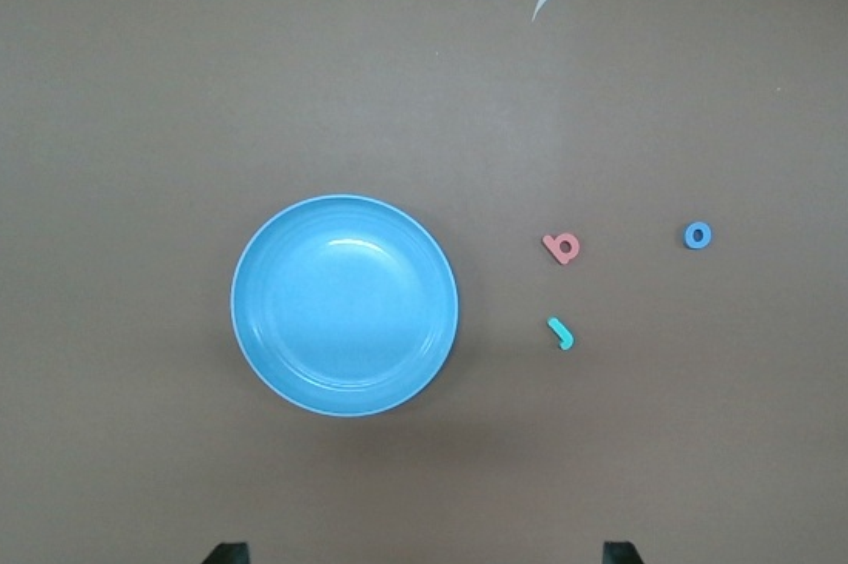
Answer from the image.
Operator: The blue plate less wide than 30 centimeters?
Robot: yes
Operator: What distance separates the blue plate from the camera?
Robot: approximately 54.3 centimeters
